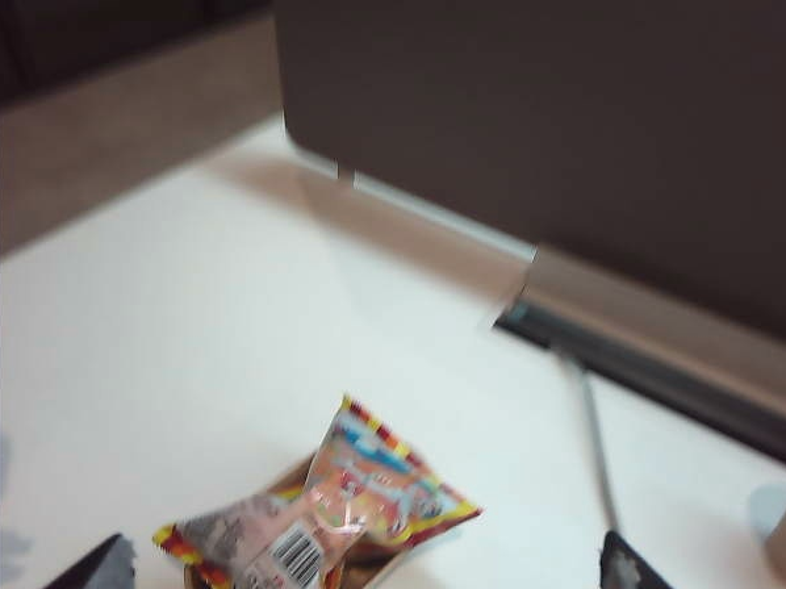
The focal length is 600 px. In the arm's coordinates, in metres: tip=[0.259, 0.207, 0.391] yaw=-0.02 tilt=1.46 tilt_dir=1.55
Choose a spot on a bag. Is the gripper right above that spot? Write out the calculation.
Bag: at (329, 519)
Going straight down, the gripper lands: below the image
Gap right in the image ≈ -0.036 m
Gap up in the image ≈ 0.160 m
Image right, in the arm's axes = (cos(yaw), sin(yaw)) = (cos(-0.02), sin(-0.02)) = (1.000, -0.020)
Image up, in the arm's axes = (-sin(yaw), cos(yaw)) = (0.020, 1.000)
Move = gap right × image right + gap up × image up = -0.036 × (1.000, -0.020) + 0.160 × (0.020, 1.000) = (-0.033, 0.161) m
Target = tip + move = (0.259, 0.207) + (-0.033, 0.161) = (0.226, 0.368) m
Length of the move = √((-0.033)² + 0.161²) = 0.164 m
Lined up (within 0.02 m)? 0.164 ≥ 0.02, so no
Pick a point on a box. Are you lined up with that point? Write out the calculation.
Box: at (384, 573)
Going straight down, the gripper lands: below the image
Gap right in the image ≈ -0.001 m
Gap up in the image ≈ 0.184 m
Image right, in the arm's axes = (cos(yaw), sin(yaw)) = (cos(-0.02), sin(-0.02)) = (1.000, -0.020)
Image up, in the arm's axes = (-sin(yaw), cos(yaw)) = (0.020, 1.000)
Move = gap right × image right + gap up × image up = -0.001 × (1.000, -0.020) + 0.184 × (0.020, 1.000) = (0.003, 0.184) m
Target = tip + move = (0.259, 0.207) + (0.003, 0.184) = (0.262, 0.391) m
Length of the move = √(0.003² + 0.184²) = 0.184 m
Lined up (within 0.02 m)? 0.184 ≥ 0.02, so no
